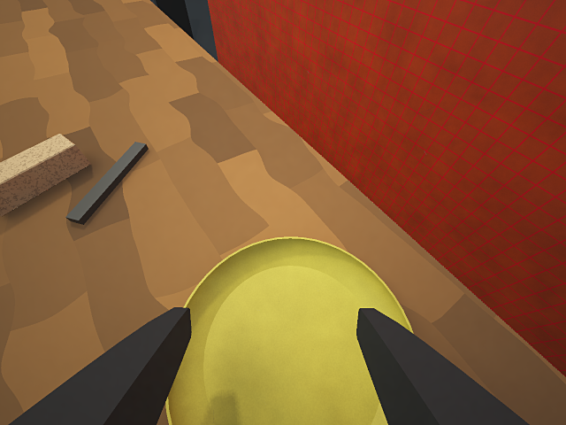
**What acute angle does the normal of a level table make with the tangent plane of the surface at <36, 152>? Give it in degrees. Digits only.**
90

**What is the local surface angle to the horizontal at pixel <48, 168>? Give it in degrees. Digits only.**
90

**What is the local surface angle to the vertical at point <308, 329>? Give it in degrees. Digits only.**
90

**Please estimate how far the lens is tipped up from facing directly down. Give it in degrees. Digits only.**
35

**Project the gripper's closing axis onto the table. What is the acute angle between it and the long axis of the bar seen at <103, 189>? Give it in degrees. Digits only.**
76

